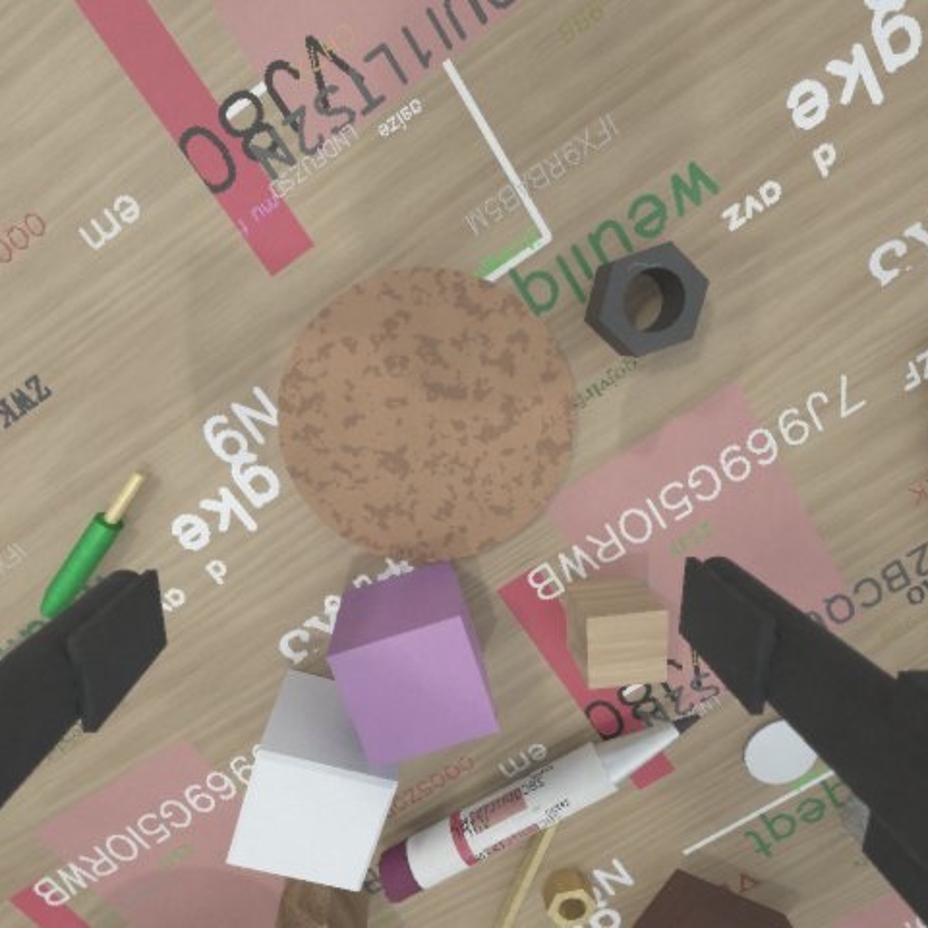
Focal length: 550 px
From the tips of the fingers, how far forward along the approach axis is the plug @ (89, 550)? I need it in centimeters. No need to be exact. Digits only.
5
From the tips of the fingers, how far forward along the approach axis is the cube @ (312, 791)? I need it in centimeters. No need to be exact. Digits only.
2
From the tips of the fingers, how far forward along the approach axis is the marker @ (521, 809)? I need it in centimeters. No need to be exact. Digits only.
5
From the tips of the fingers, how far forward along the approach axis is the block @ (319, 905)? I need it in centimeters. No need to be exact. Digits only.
4
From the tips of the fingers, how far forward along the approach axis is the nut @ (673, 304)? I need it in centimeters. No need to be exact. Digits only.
5
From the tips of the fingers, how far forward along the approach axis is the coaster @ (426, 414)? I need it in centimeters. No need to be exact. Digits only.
6
